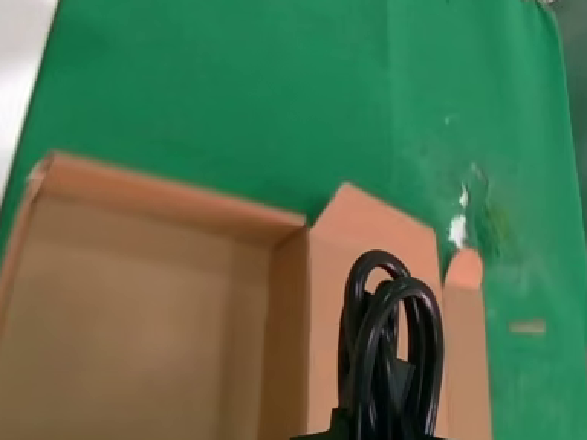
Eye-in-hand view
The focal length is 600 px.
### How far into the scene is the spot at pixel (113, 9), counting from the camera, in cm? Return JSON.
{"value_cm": 46.5}

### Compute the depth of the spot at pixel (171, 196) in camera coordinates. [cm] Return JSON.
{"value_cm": 40.5}

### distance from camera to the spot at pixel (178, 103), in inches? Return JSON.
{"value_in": 18.4}

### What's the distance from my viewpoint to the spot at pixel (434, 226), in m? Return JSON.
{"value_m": 0.561}

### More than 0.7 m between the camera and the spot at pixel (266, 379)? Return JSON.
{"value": false}

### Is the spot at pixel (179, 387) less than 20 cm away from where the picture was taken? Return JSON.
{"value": false}

